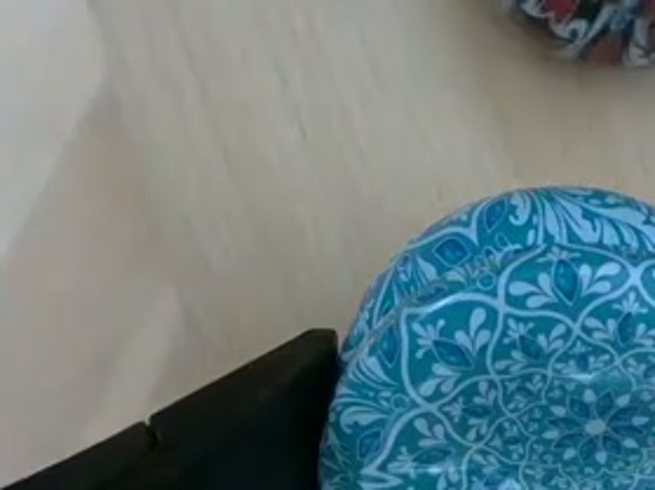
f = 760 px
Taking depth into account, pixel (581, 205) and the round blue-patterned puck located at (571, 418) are 1.0 in apart.
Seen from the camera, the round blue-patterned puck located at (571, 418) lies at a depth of 3.2 in.
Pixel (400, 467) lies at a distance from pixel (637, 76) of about 4.1 in.
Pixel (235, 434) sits 3.0 in from the camera.
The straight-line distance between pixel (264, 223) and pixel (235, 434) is 2.6 in.
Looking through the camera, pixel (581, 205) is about 3.5 in away.
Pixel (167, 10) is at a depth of 5.6 in.
